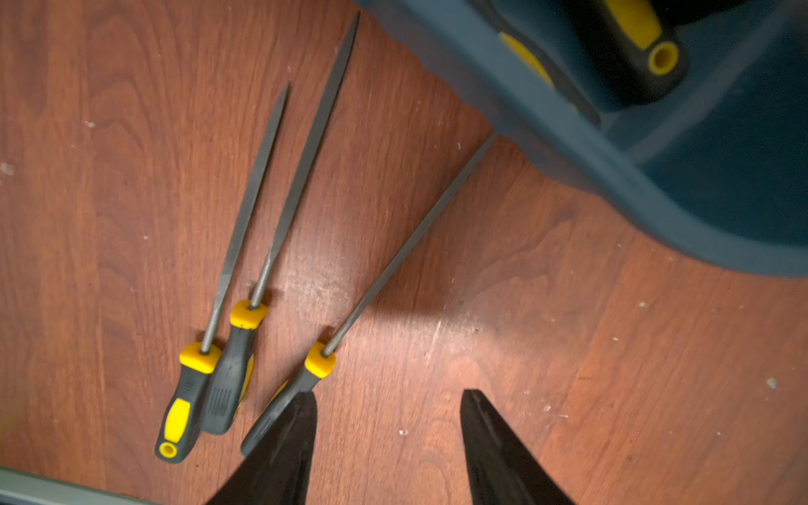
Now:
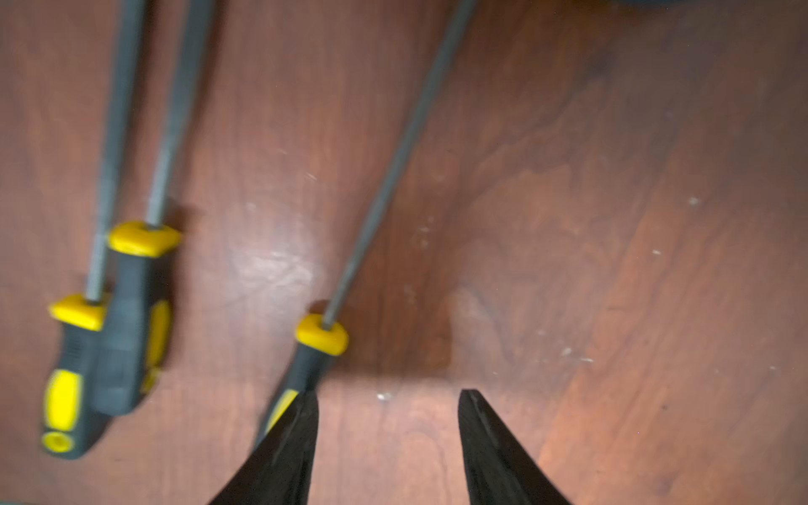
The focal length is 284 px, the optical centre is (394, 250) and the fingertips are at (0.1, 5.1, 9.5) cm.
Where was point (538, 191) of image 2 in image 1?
[524, 291]
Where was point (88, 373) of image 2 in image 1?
[196, 402]
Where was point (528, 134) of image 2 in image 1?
[516, 253]
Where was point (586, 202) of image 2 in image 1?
[560, 301]
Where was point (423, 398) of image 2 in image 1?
[434, 435]
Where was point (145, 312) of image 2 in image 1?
[244, 364]
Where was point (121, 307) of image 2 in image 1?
[229, 360]
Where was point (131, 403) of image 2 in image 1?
[226, 427]
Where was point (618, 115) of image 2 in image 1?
[582, 245]
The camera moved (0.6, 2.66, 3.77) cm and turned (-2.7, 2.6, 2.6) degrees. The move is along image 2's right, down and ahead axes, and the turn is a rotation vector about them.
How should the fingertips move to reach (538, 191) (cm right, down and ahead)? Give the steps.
Match in image 1: (524, 291)
Lens distortion: small
With the camera's turn undone = (524, 291) rotated by (2.7, -2.6, -2.6) degrees = (509, 271)
Disparity in y = 271 - 191 = 80 px
Pixels from centre = 271 - 250 = 21 px
Depth = (focal length * move down - pixels from centre * move ahead) / disparity = (284 * 2.66 - 21 * 3.77) / 80 = (755.44 - 79.17) / 80 = 676.27 / 80 = 8.5 cm
Right of the camera: about 4.3 cm
Down from the camera: about -1.6 cm
From the fingertips = (right, down, depth) - fingertips = (4.3, -1.6, 8.5) - (0.1, 5.1, 9.5) = (4.2, -6.7, -1.0) cm
Would closing now pinch that exact spot? no
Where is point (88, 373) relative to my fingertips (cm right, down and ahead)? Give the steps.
Match in image 1: (196, 402)
Lens distortion: small
With the camera's turn undone = (196, 402) rotated by (2.7, -2.6, -2.6) degrees = (188, 399)
Disparity in x = 188 - 88 = 100 px
Pixels from centre = 188 - 394 = -206 px
Depth = (focal length * move right - pixels from centre * move ahead) / disparity = (284 * 0.6 - (-206) * 3.77) / 100 = (170.4 - (-776.62)) / 100 = 947.02 / 100 = 9.5 cm
Right of the camera: about -10.3 cm
Down from the camera: about 3.9 cm
From the fingertips = (right, down, depth) - fingertips = (-10.3, 3.9, 9.5) - (0.1, 5.1, 9.5) = (-10.4, -1.2, 0.0) cm
Would closing now pinch that exact spot? no
